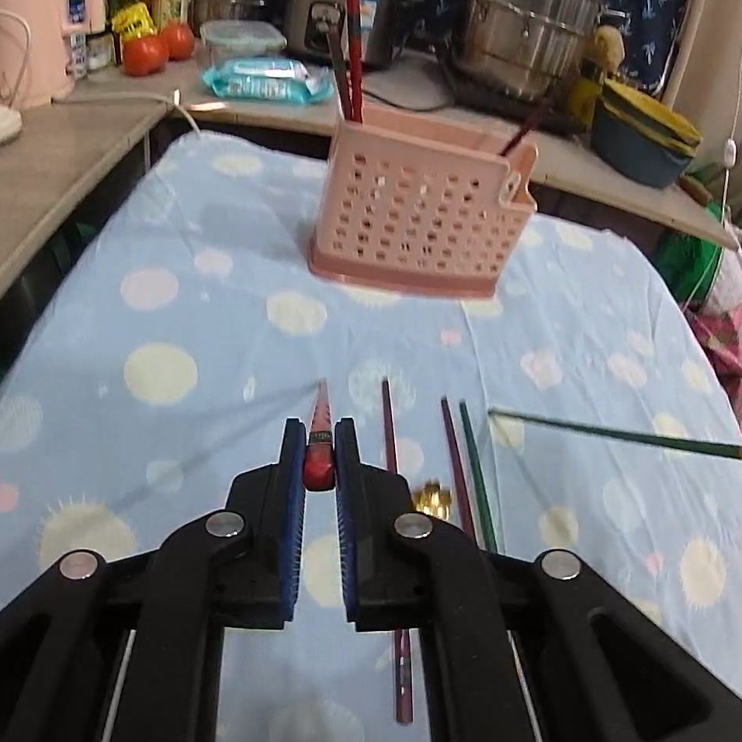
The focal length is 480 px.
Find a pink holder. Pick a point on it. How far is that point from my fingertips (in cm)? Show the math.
Where the fingertips would meet: at (318, 431), depth ≈ 13.1 cm
Pink holder: at (424, 204), depth ≈ 37.1 cm
Ahead = object depth - fingertip depth = 37.1 - 13.1 = 24.0 cm
Right of the fingertips ≈ 8.4 cm
Down from the fingertips ≈ -11.7 cm
Straight-line distance = sqrt(ahead^2 + right^2 + down^2) = sqrt(24.0^2 + 8.4^2 + (-11.7)^2) = 28.0 cm
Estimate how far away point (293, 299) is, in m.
0.39
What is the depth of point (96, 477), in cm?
25.7
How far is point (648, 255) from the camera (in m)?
0.86
